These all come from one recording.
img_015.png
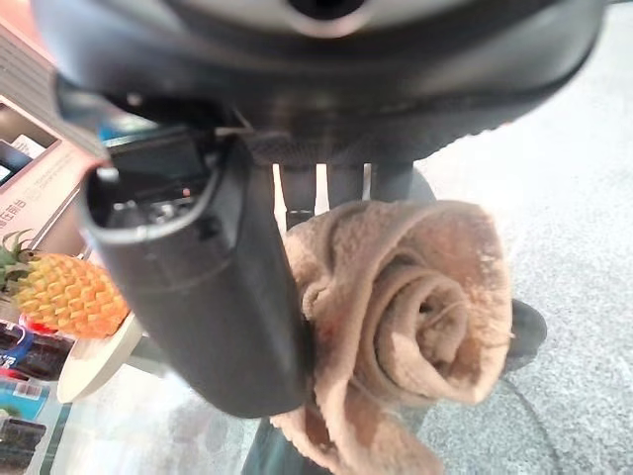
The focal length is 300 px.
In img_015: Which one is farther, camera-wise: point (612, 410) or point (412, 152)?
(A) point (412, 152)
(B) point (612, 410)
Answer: (B) point (612, 410)
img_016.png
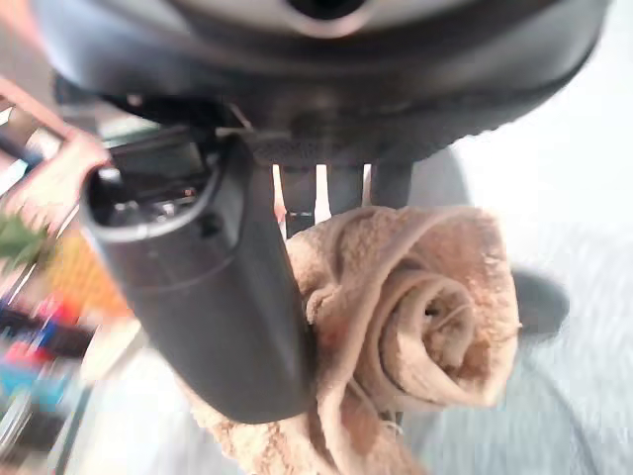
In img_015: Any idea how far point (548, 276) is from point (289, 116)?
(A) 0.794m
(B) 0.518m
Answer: (B) 0.518m
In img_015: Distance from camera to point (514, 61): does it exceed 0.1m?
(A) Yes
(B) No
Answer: (B) No
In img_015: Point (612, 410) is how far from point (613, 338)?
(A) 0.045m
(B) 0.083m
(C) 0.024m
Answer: (B) 0.083m
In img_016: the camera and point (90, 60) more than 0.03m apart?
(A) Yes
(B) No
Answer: (A) Yes
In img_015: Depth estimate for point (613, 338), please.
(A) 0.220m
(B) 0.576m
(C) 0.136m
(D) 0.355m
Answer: (D) 0.355m
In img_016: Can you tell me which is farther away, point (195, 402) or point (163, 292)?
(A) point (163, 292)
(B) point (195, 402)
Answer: (B) point (195, 402)
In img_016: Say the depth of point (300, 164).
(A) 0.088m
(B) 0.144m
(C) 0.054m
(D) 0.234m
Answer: (A) 0.088m
